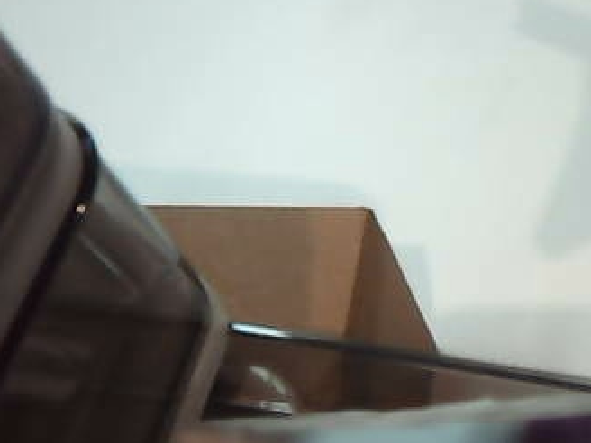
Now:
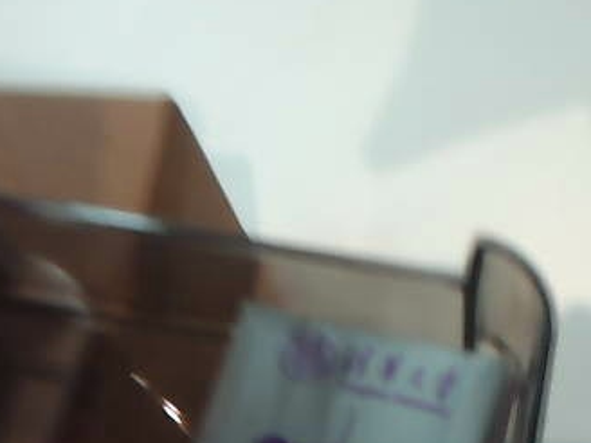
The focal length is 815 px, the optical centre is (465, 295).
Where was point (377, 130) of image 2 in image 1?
[547, 216]
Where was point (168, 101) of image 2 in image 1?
[369, 217]
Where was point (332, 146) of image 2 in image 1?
[504, 234]
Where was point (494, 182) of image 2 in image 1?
out of view
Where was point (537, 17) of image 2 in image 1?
out of view
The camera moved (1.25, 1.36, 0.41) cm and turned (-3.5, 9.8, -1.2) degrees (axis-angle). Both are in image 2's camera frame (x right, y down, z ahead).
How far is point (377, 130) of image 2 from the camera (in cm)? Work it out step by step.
In image 1: (547, 216)
Lens distortion: small
With the camera's turn undone = (547, 216) rotated by (3.5, -9.8, 1.2) degrees = (409, 166)
Disparity in y = 166 - 130 = 36 px
Pixels from centre = 166 - 295 = -129 px
Depth = (focal length * move down - pixels from centre * move ahead) / disparity = (815 * 1.36 - (-129) * 0.41) / 36 = (1108.4 - (-52.89)) / 36 = 1161.29 / 36 = 32.3 cm
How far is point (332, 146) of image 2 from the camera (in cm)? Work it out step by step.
In image 1: (504, 234)
Lens distortion: small
With the camera's turn undone = (504, 234) rotated by (3.5, -9.8, 1.2) degrees = (366, 182)
Disparity in y = 182 - 146 = 36 px
Pixels from centre = 182 - 295 = -113 px
Depth = (focal length * move down - pixels from centre * move ahead) / disparity = (815 * 1.36 - (-113) * 0.41) / 36 = (1108.4 - (-46.33)) / 36 = 1154.73 / 36 = 32.1 cm
